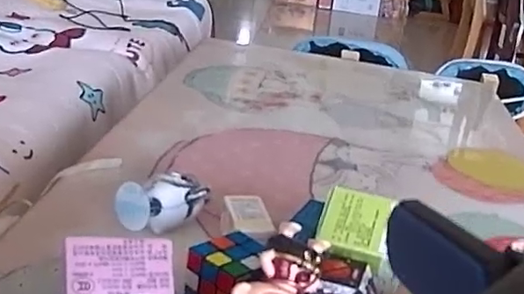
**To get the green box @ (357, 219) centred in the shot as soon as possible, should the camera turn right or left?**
right

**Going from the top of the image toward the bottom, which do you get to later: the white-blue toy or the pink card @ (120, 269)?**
the pink card

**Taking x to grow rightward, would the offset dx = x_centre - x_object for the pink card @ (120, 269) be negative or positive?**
positive

